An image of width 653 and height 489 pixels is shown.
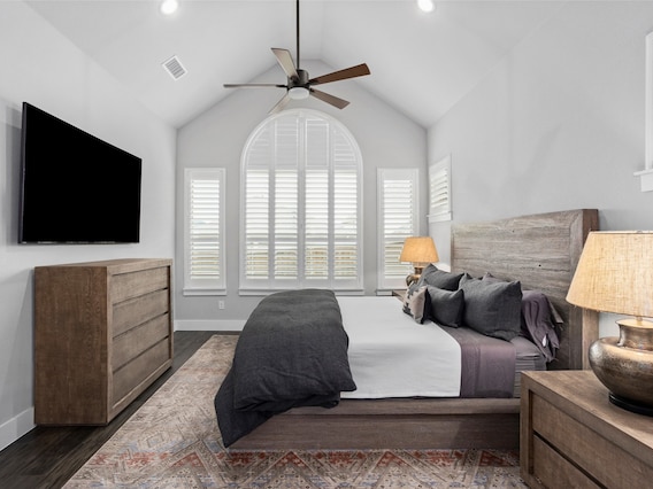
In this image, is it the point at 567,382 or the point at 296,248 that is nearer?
the point at 567,382

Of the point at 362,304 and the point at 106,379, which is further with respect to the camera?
the point at 362,304

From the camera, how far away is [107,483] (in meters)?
1.71

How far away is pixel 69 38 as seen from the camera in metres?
2.56

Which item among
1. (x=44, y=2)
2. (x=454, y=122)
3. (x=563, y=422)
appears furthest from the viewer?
(x=454, y=122)

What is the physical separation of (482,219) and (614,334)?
5.18ft

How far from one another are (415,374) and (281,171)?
3340 millimetres

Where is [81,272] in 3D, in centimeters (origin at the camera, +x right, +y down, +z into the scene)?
(-160, 18, 222)

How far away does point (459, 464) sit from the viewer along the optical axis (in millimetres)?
1877

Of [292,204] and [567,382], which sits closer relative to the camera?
[567,382]

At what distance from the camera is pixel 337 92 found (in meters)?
4.60

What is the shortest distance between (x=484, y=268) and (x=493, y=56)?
1.76 m

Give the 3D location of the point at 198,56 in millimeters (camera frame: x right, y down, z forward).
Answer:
(-1312, -1919, 3497)

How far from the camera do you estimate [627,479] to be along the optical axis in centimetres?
114

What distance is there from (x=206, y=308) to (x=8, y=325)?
8.49 ft

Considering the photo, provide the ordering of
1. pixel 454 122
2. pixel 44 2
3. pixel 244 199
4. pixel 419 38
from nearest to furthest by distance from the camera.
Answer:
pixel 44 2
pixel 419 38
pixel 454 122
pixel 244 199

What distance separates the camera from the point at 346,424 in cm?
196

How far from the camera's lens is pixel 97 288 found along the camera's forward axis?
2.24m

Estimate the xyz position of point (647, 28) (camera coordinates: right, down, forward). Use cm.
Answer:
(151, -102, 165)

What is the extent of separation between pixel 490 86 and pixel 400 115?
1.73 meters

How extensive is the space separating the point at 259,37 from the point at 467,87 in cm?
230

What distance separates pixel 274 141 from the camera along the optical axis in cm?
462

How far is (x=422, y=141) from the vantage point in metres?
4.68
